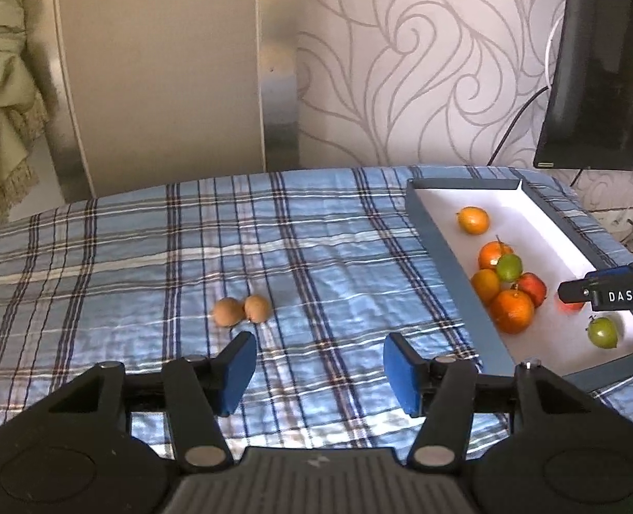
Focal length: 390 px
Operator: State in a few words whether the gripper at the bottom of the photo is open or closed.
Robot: The gripper is open
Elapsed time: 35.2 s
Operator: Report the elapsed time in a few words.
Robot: 35.2 s elapsed
Operator: From this vantage point, how far off is the spot at pixel column 399, row 67 (centimetres)? Roughly is fine. Leave out the unit.
Robot: 57
Operator: What's the z-distance of the spot at pixel column 443, row 219 from the camera (centimetres)? Roughly is fine. Leave out the unit.
Robot: 44
Operator: distance camera the tray at pixel column 451, row 268
Give it in centimetres. Roughly is fine. Leave out the unit.
Robot: 34
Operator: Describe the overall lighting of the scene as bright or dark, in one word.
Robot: Bright
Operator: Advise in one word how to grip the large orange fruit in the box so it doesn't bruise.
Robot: Gently
